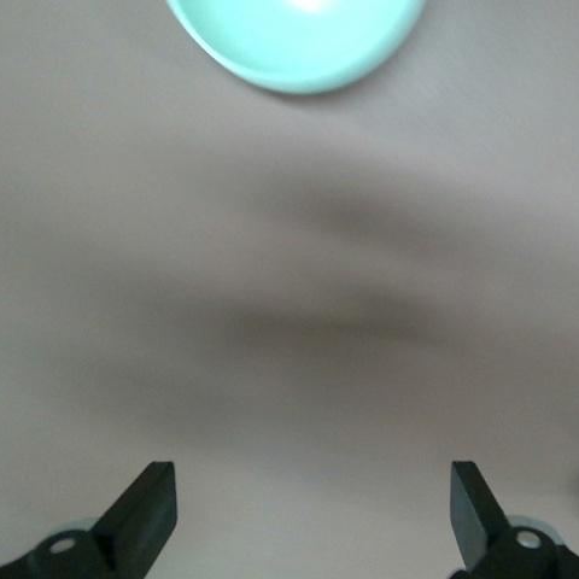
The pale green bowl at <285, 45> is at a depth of 267 millimeters.
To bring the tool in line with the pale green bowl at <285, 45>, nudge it left.
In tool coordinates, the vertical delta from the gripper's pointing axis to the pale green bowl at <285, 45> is 196 millimeters up.
